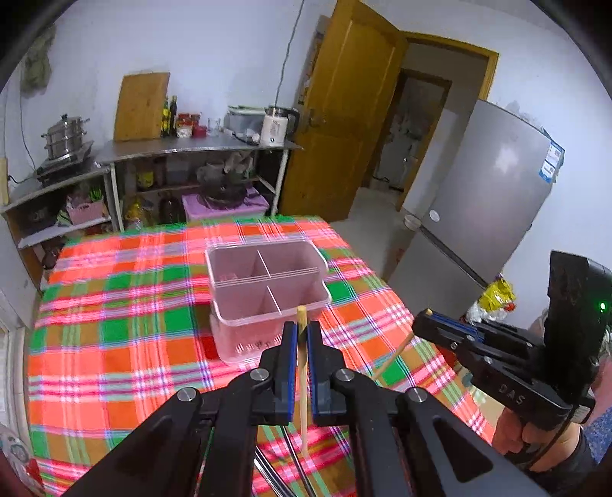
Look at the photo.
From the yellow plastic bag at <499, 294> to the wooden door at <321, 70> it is 172.4cm.
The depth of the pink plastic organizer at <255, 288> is 28.8cm.
